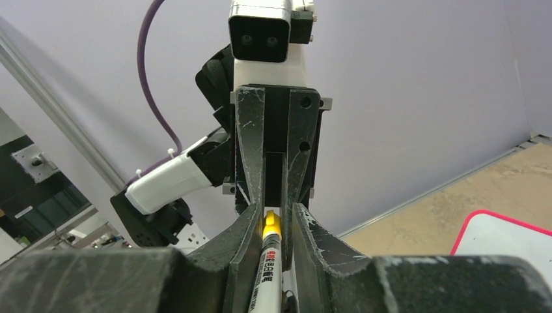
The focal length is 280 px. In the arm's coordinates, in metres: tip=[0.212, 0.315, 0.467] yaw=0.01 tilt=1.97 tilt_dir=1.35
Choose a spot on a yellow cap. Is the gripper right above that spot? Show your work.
Yellow cap: at (273, 228)
Going straight down, the gripper lands: below the image
Error right in the image ~ -0.013 m
Error up in the image ~ 0.018 m
Image right, in the arm's axes = (cos(yaw), sin(yaw)) = (cos(0.01), sin(0.01)) = (1.000, 0.010)
Image up, in the arm's axes = (-sin(yaw), cos(yaw)) = (-0.010, 1.000)
Move = error right * image right + error up * image up = -0.013 * (1.000, 0.010) + 0.018 * (-0.010, 1.000) = (-0.013, 0.018) m
Target = tip + move = (0.212, 0.315) + (-0.013, 0.018) = (0.199, 0.333) m
Length of the move = sqrt((-0.013)**2 + 0.018**2) = 0.022 m
Lined up (within 0.02 m)? 0.022 >= 0.02, so no
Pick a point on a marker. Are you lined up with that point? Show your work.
Marker: at (265, 289)
Going straight down, the gripper lands: below the image
Error right in the image ~ -0.004 m
Error up in the image ~ -0.054 m (measured parallel to the ground, though from here the point appears above the landing spot)
Image right, in the arm's axes = (cos(yaw), sin(yaw)) = (cos(0.01), sin(0.01)) = (1.000, 0.010)
Image up, in the arm's axes = (-sin(yaw), cos(yaw)) = (-0.010, 1.000)
Move = error right * image right + error up * image up = -0.004 * (1.000, 0.010) + (-0.054) * (-0.010, 1.000) = (-0.003, -0.054) m
Target = tip + move = (0.212, 0.315) + (-0.003, -0.054) = (0.209, 0.261) m
Length of the move = sqrt((-0.003)**2 + (-0.054)**2) = 0.054 m
Lined up (within 0.02 m)? 0.054 >= 0.02, so no
